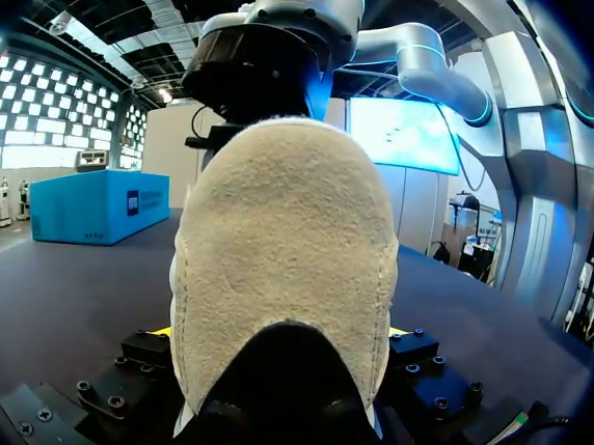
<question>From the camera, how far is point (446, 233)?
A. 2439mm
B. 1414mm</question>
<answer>A</answer>
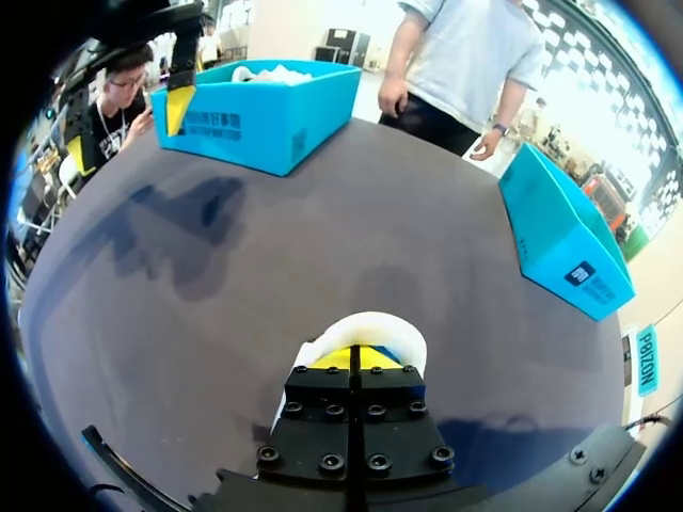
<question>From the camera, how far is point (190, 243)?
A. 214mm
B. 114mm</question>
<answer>A</answer>
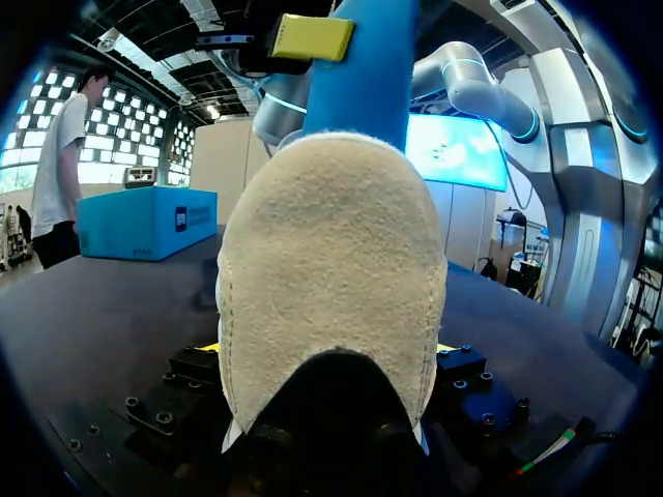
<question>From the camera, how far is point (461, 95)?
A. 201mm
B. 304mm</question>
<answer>B</answer>
